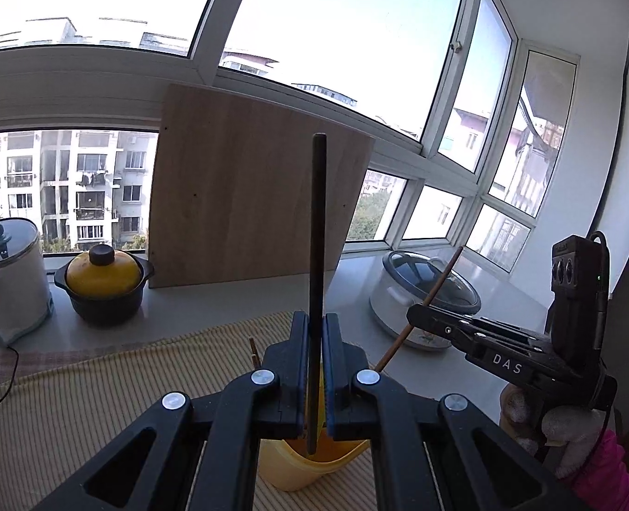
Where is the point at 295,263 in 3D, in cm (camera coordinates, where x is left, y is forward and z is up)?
(5.2, 77.0, -2.2)

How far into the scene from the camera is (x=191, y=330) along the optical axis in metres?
0.481

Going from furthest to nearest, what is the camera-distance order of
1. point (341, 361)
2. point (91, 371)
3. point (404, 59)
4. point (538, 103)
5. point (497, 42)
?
1. point (538, 103)
2. point (497, 42)
3. point (404, 59)
4. point (91, 371)
5. point (341, 361)

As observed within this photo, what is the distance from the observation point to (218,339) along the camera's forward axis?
1.552ft

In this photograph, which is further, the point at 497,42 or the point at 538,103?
the point at 538,103

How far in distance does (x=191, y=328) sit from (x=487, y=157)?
1.757 meters

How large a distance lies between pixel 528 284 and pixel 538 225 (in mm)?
353

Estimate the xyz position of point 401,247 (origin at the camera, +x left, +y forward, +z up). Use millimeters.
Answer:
(-400, 1265, 36)

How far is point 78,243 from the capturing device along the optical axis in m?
0.483

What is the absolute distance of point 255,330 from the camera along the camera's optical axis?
1.726 ft

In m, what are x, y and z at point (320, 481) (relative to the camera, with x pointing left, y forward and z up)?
(-0.009, 0.292, -0.301)

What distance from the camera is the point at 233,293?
2.049 ft

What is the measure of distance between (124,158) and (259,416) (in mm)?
609

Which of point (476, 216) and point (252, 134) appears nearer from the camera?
point (252, 134)

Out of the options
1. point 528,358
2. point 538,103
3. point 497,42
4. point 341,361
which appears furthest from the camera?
point 538,103

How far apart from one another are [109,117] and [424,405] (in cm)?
57.8

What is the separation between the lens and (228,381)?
1.327 ft

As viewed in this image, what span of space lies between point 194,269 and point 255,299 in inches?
6.06

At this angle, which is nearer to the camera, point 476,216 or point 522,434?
point 522,434

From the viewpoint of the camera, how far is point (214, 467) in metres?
0.046

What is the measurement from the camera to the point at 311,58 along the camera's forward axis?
1.991 feet

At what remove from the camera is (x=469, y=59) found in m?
0.942

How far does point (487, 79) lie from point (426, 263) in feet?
4.083
